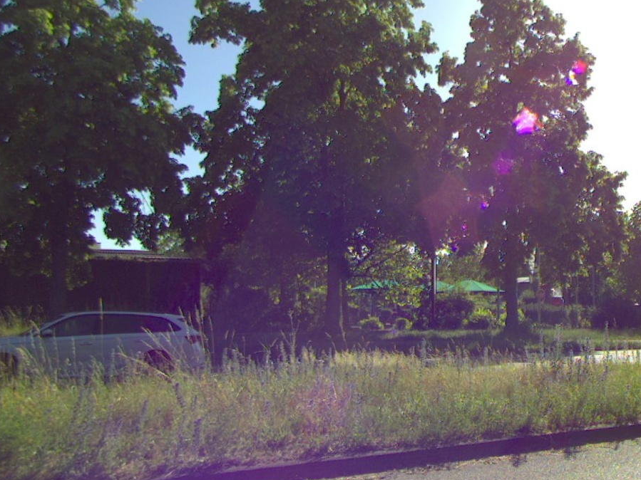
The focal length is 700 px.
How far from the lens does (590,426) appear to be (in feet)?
22.4

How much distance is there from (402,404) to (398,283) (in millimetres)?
32169

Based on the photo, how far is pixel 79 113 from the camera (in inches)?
905

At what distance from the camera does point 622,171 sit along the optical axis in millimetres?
32549

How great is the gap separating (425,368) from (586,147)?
1129 inches

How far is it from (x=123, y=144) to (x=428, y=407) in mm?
16279

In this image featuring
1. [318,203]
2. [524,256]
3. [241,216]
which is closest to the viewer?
[318,203]

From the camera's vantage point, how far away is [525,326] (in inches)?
1277

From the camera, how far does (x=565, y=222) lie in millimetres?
30925

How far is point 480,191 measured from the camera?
35.0 meters

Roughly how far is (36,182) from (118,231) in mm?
3740

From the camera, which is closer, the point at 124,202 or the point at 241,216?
the point at 124,202

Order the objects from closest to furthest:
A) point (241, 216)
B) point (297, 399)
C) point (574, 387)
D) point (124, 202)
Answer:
point (297, 399), point (574, 387), point (124, 202), point (241, 216)

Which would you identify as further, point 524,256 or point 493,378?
point 524,256

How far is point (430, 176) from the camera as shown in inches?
1059

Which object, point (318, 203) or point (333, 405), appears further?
point (318, 203)

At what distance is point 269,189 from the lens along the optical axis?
28.1m

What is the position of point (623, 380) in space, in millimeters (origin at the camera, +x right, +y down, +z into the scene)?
(3359, 1496, 7342)

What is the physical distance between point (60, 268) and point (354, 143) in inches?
430

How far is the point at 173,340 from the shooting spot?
1468 cm

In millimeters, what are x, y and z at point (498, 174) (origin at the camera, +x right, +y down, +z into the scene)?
(7670, -2704, 29657)

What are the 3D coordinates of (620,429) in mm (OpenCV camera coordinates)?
(3158, 1911, 6946)

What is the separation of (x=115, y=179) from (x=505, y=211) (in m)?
15.1
